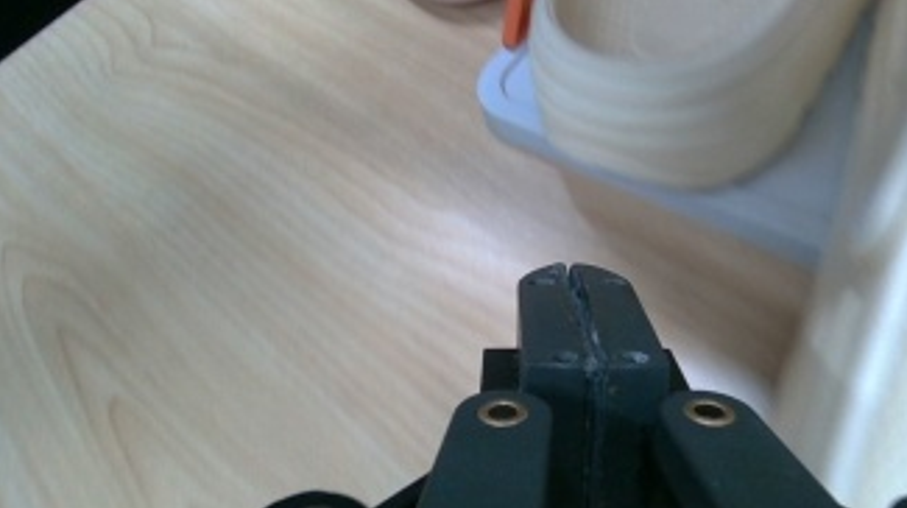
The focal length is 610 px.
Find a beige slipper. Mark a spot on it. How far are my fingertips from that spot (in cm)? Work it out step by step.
Where the fingertips would meet: pixel (568, 319), depth ≈ 11.2 cm
Beige slipper: pixel (685, 76), depth ≈ 15.1 cm
Ahead = object depth - fingertip depth = 15.1 - 11.2 = 3.9 cm
Right of the fingertips ≈ 3.2 cm
Down from the fingertips ≈ -5.8 cm
Straight-line distance = sqrt(ahead^2 + right^2 + down^2) = sqrt(3.9^2 + 3.2^2 + (-5.8)^2) = 7.7 cm
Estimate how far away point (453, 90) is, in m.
0.25
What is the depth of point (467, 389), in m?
0.19
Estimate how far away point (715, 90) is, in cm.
15.3
